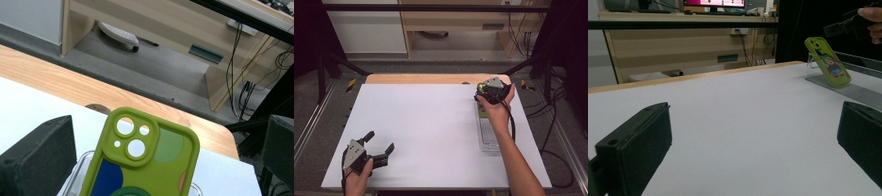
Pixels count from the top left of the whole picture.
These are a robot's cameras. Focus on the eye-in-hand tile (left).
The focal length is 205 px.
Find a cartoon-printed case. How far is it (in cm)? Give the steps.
Pixel: (140, 177)
Endpoints: (91, 162), (187, 194)
Size in the image = √((187 - 91)² + (194 - 162)²) = 101 px
Real size ≈ 7.5 cm
Depth = focal length × real size / size in the image = 205 × 7.5 / 101 = 15.2 cm
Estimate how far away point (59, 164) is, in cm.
7.7
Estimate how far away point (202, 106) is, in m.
1.578
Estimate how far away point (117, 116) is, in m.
0.152
